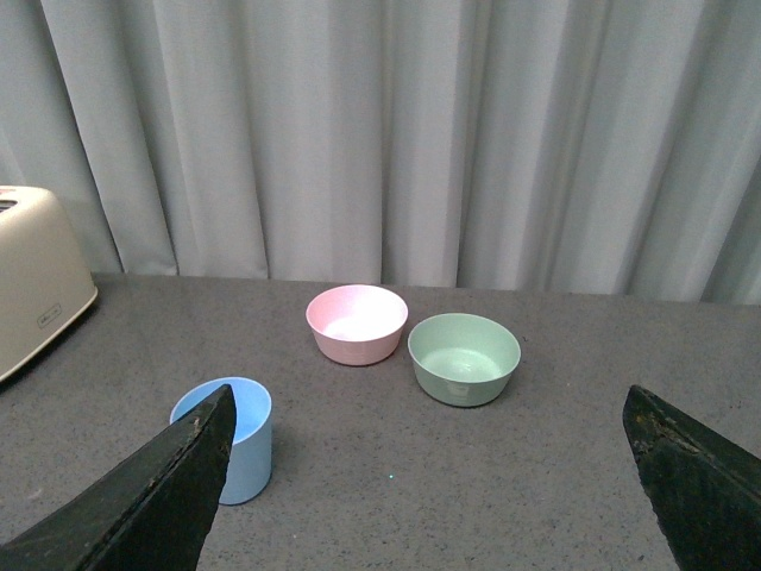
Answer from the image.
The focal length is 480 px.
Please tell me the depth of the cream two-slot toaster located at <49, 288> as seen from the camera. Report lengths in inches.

21.7in

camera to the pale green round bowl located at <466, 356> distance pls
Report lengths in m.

0.552m

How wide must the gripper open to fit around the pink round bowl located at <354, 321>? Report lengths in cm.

11.2cm

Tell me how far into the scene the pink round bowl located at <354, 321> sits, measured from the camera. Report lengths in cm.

61.2cm

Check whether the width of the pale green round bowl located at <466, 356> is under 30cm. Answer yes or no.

Yes

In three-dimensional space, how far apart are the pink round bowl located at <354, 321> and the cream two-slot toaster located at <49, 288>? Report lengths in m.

0.364m

